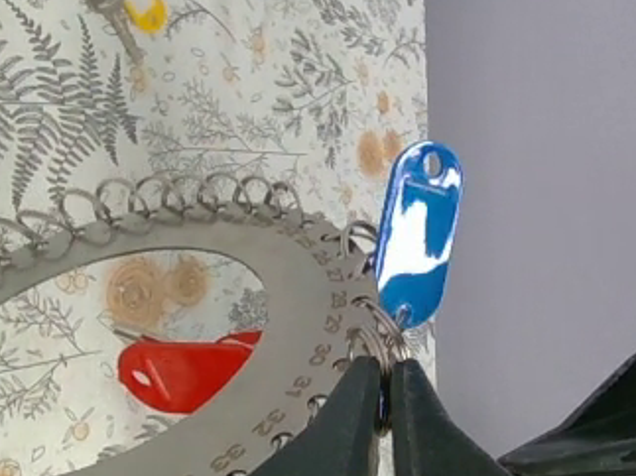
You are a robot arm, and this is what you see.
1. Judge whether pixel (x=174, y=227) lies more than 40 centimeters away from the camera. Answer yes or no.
No
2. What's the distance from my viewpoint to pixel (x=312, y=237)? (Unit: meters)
Approximately 0.204 meters
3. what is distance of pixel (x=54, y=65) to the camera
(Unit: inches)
Approximately 15.7 inches
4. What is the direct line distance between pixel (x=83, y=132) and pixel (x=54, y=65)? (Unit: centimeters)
Approximately 3.5 centimeters
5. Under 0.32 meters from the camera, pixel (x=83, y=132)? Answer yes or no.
No
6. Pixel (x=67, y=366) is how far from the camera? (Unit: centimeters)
Approximately 39.6 centimeters
